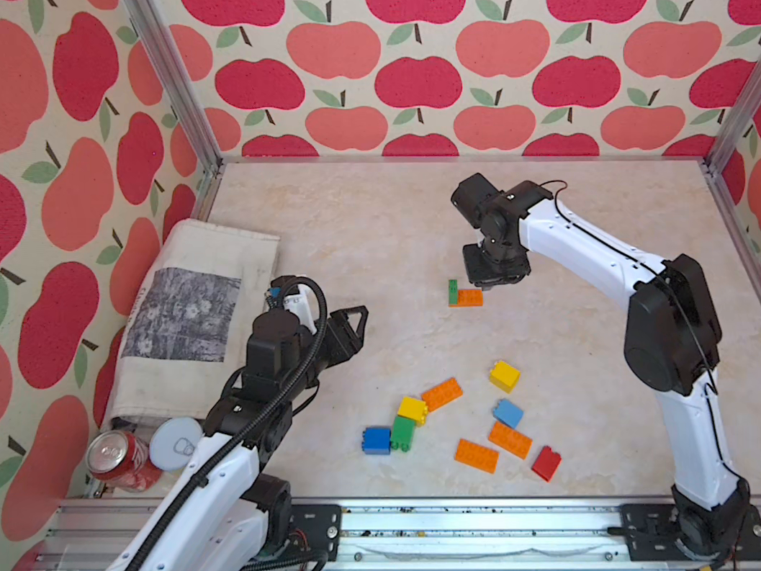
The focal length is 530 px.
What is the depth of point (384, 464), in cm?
81.5
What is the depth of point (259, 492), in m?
0.656
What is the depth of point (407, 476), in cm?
80.6
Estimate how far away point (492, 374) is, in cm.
88.5
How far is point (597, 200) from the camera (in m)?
1.161
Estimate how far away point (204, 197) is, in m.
1.244
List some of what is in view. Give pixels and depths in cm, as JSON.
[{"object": "orange lego plate", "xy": [502, 435], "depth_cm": 83.4}, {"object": "orange lego plate", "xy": [446, 394], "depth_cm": 88.0}, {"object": "red soda can", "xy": [132, 459], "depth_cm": 73.0}, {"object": "orange lego plate bottom", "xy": [478, 458], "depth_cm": 81.2}, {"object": "folded beige printed cloth", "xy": [197, 302], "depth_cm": 92.7}, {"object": "yellow lego brick", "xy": [410, 407], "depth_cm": 84.7}]
